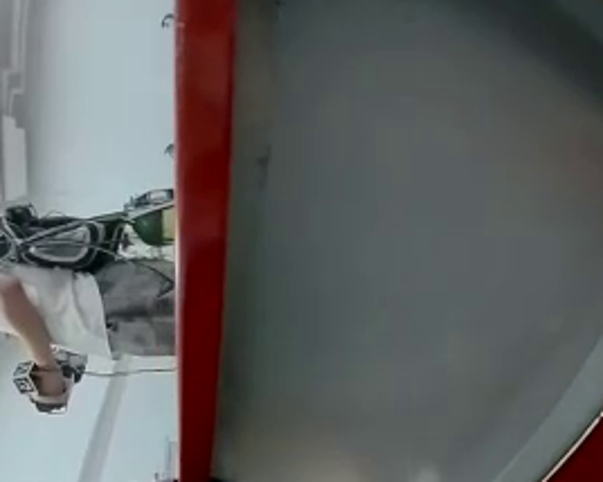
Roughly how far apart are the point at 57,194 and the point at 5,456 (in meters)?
3.165

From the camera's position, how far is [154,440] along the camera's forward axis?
255.8 cm

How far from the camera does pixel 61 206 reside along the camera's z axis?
368.1cm

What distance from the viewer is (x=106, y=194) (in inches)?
150.46

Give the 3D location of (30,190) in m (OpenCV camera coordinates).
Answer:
(-3.349, -0.821, 3.513)

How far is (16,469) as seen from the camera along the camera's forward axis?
1690mm

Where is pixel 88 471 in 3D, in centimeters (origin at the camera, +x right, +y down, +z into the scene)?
(-163.8, 185.4, 197.5)

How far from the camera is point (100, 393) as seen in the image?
284.8cm

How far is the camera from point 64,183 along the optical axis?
3629mm

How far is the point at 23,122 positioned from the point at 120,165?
1.377 meters

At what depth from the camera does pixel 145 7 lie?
134.29 inches

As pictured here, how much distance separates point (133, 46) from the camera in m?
3.502

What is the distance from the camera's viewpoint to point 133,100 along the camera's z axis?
3666mm

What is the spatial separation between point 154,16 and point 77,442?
4.590 m

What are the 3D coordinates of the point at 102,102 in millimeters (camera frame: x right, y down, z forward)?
(-2211, -1753, 3558)
